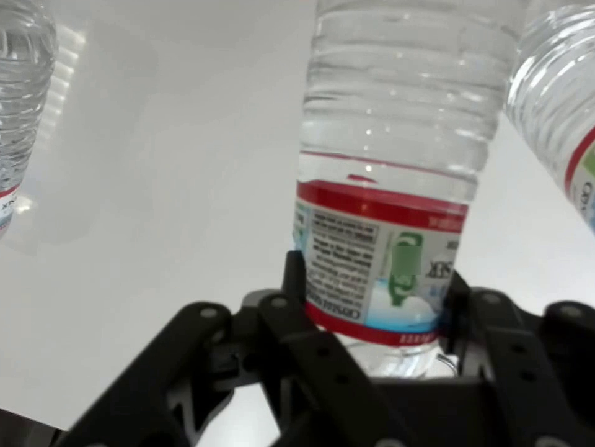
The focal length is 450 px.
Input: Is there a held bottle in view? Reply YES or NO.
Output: YES.
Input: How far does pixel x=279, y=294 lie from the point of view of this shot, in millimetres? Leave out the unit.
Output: 128
